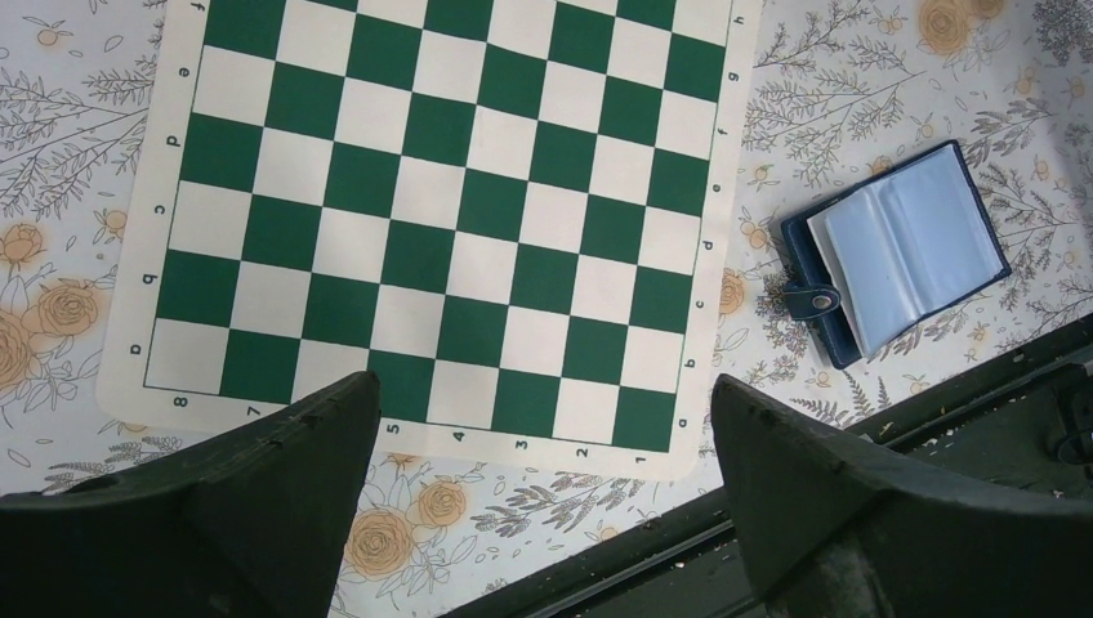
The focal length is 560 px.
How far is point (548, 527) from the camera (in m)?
0.33
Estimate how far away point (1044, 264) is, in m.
0.40
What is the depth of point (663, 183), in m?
0.34
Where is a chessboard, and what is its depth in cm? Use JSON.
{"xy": [431, 206], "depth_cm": 31.5}
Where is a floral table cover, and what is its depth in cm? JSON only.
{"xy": [889, 76], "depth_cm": 37.4}
